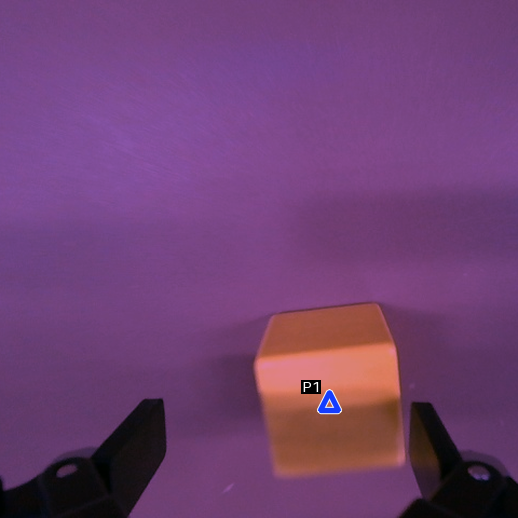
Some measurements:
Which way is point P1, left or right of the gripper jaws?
Horizontally, point P1 is offset from the gripper to the right.
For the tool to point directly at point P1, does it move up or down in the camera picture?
For the fingers to point right at point P1, the wrist-cam view says move up.
